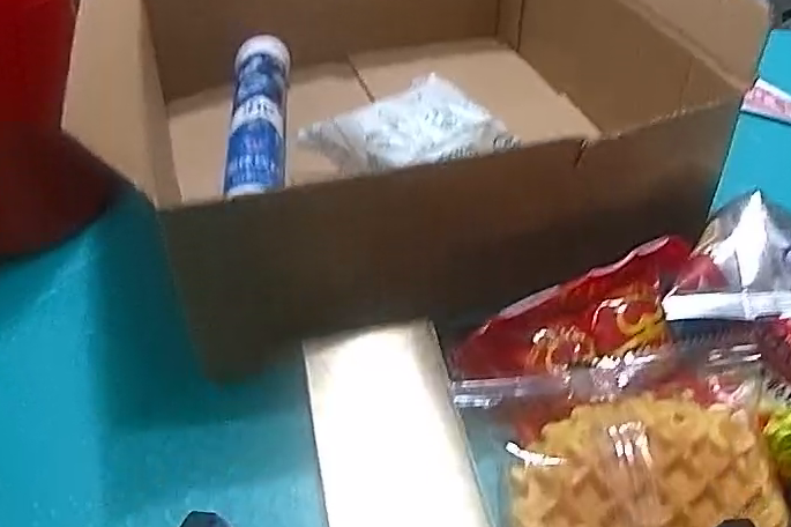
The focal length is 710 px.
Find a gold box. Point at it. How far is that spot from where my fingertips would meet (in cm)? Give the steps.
Where the fingertips would meet: pixel (460, 513), depth ~ 13.1 cm
Gold box: pixel (402, 484), depth ~ 19.2 cm
Forward = object depth - fingertip depth = 19.2 - 13.1 = 6.1 cm
Right of the fingertips ~ -1.6 cm
Down from the fingertips ~ 0.8 cm
Straight-line distance = sqrt(forward**2 + right**2 + down**2) = sqrt(6.1**2 + (-1.6)**2 + 0.8**2) = 6.4 cm
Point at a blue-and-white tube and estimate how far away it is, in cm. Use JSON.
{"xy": [255, 118], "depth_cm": 33.1}
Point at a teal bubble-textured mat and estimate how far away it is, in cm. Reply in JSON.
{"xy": [95, 358], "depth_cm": 27.0}
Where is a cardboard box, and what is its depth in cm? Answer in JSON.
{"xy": [467, 229], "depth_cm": 24.9}
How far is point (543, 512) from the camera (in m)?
0.19
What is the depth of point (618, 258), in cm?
30.4
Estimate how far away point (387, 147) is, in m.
0.29
